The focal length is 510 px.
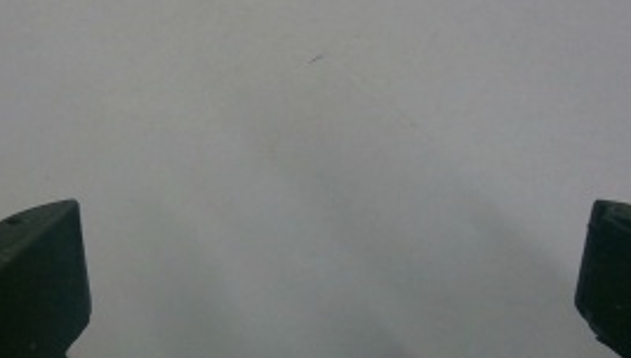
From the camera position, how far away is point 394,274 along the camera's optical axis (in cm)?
14.8

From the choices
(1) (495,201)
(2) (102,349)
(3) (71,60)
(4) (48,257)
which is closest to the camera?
(4) (48,257)

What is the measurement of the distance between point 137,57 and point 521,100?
5.47 inches

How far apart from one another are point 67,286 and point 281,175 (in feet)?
0.29

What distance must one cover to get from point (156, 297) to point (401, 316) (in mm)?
69

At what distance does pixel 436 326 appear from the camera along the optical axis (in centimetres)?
14.1

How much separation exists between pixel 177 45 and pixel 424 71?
92mm

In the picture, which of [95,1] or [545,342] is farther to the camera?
[95,1]

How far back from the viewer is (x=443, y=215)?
15.8 centimetres

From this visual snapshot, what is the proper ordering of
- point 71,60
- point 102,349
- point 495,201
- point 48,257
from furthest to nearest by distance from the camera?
point 71,60 > point 495,201 > point 102,349 > point 48,257

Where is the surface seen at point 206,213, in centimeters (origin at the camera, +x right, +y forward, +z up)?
(-3.4, 15.6, -1.1)

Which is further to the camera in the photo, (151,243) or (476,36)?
(476,36)

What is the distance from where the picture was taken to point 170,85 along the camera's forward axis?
0.594 feet

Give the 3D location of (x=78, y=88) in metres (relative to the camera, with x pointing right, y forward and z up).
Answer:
(-0.085, 0.180, 0.033)

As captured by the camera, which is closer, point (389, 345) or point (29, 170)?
point (389, 345)

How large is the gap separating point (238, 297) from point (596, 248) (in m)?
0.09

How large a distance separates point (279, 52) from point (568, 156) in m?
0.10

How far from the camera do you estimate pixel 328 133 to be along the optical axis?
6.80 inches

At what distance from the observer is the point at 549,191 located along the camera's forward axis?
164mm

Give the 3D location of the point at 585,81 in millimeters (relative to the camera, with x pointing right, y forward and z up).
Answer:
(95, 187, 35)

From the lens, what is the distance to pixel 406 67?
0.619ft

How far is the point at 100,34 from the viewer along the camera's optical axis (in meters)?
0.19

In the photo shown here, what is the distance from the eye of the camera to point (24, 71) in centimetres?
18.3
